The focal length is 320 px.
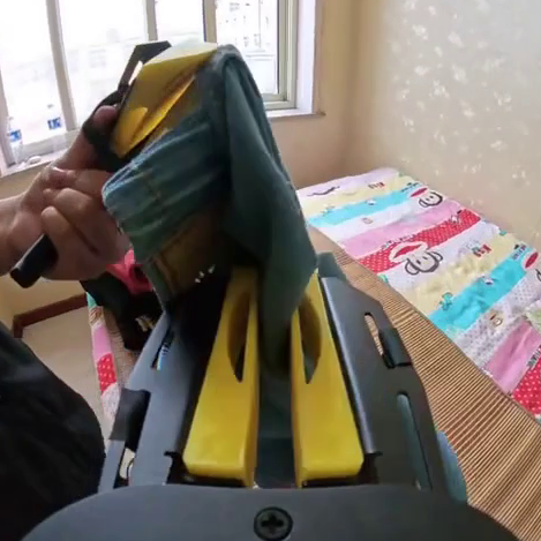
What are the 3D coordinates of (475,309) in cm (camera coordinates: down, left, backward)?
(13.4, -71.7, -99.4)

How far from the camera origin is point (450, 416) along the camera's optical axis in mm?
690

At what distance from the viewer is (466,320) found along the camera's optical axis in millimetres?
959

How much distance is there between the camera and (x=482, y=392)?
2.406 ft

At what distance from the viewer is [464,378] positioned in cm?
77.4

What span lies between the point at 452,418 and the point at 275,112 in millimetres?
1907

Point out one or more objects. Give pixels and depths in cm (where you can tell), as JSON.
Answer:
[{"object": "denim", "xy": [226, 195]}, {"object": "striped mat", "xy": [515, 495], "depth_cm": 50.3}]

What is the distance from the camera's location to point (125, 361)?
0.852 metres

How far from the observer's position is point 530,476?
0.527m

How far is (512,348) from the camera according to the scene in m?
0.851

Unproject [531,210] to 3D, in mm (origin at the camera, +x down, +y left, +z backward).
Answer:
(-294, -1249, -1243)

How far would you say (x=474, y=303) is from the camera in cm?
101.7
